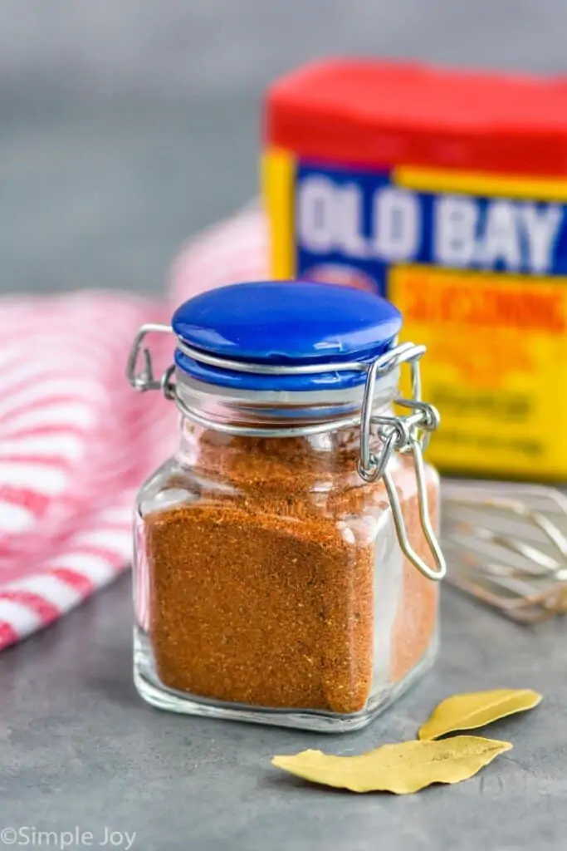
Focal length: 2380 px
Prompt: How far away does the orange spice powder sit from the point where this was shot?
Response: 18 inches

Prompt: Determine the distance from the blue ceramic lid at [284, 332] to the dried bay leaf at [396, 765].
Response: 3 inches

